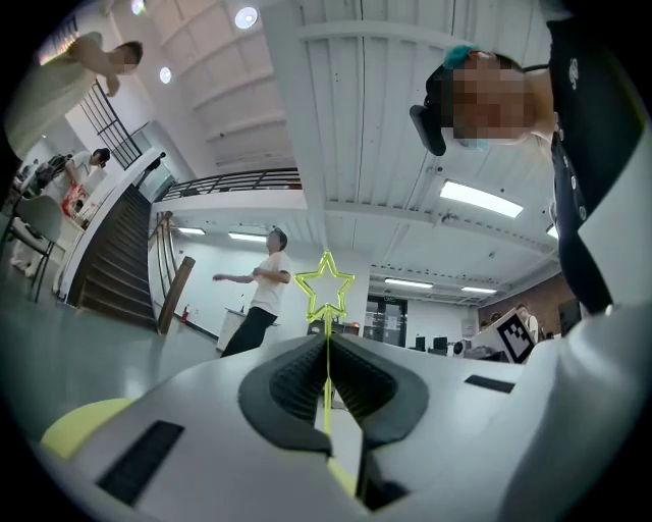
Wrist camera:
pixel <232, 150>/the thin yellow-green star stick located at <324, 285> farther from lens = pixel <232, 150>
